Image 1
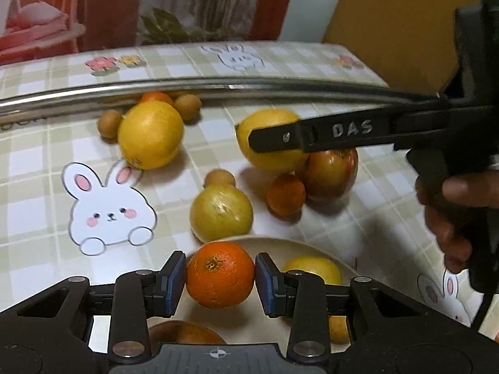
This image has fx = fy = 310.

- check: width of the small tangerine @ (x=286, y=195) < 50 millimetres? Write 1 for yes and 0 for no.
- 1
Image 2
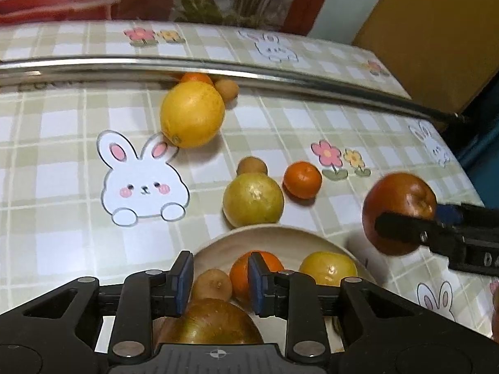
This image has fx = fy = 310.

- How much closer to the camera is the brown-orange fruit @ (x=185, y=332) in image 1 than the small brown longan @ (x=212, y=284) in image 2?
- 51 millimetres
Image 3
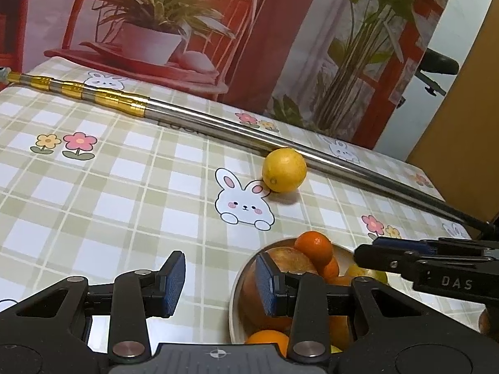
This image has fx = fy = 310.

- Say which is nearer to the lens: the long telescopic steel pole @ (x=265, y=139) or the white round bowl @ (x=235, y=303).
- the white round bowl
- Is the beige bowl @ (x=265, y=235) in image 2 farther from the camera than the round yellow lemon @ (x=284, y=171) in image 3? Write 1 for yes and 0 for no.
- 0
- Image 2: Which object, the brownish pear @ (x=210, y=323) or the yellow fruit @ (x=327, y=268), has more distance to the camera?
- the yellow fruit
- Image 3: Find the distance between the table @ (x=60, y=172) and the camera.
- approximately 290 millimetres
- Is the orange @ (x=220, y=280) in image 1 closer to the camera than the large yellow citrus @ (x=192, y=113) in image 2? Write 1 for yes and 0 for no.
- 1
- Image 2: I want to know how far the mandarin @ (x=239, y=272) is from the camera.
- approximately 194 millimetres
